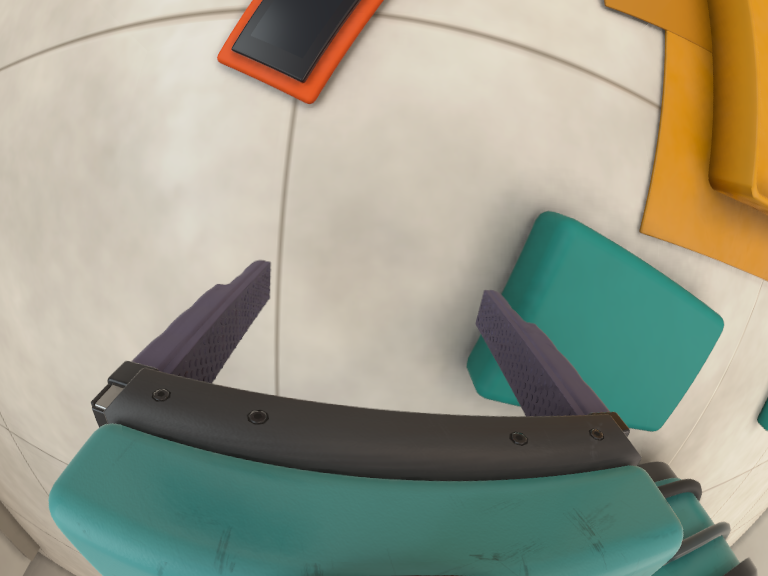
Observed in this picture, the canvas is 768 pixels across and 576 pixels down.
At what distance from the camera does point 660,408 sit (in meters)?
0.268

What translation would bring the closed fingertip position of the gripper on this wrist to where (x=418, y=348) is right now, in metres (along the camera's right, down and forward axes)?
(0.033, 0.047, 0.080)

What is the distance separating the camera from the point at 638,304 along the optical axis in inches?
8.78

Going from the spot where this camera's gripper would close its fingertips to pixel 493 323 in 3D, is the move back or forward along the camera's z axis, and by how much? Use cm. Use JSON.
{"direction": "back", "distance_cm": 2.3}

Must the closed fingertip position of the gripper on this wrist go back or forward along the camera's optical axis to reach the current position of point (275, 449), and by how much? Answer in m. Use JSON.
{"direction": "back", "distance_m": 0.148}

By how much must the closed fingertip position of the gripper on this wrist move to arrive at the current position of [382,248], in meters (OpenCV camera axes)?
(0.003, -0.033, 0.049)

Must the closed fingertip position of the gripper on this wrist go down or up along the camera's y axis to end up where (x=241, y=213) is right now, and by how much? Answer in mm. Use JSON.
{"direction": "up", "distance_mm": 60}

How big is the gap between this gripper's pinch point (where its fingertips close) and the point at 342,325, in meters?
0.081

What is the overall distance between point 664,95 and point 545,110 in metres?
0.132

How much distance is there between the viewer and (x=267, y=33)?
0.184m

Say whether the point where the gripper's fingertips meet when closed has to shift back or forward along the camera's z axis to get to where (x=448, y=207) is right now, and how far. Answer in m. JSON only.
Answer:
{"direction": "forward", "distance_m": 0.039}

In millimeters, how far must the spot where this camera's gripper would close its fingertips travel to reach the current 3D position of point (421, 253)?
67

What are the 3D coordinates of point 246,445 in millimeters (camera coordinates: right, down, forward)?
(-27, 30, 59)

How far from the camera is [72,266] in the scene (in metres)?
0.252

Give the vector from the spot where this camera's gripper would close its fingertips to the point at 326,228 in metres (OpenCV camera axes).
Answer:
(-0.038, -0.047, 0.043)

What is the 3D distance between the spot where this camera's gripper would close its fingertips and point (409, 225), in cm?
7.0

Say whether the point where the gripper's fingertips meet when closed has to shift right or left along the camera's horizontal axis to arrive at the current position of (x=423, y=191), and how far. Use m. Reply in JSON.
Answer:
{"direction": "right", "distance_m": 0.033}

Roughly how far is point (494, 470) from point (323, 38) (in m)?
0.246

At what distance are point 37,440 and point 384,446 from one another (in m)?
0.713

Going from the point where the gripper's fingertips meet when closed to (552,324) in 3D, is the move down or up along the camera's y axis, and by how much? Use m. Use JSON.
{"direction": "down", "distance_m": 0.022}
